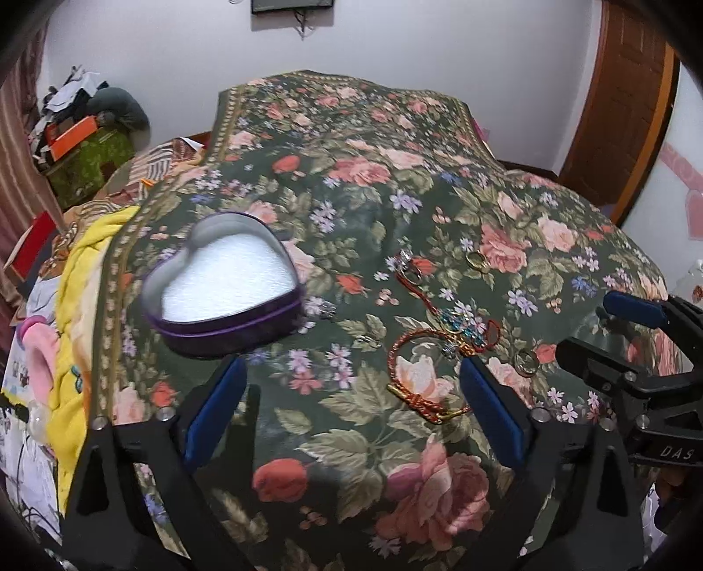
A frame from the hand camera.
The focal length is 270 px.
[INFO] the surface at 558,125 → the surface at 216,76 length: 2.39 m
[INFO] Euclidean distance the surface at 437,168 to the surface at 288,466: 0.31 m
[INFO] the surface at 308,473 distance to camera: 0.10 m
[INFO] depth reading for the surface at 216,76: 0.97 m
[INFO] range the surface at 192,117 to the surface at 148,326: 1.57 m
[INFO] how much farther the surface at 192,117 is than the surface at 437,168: 0.83 m
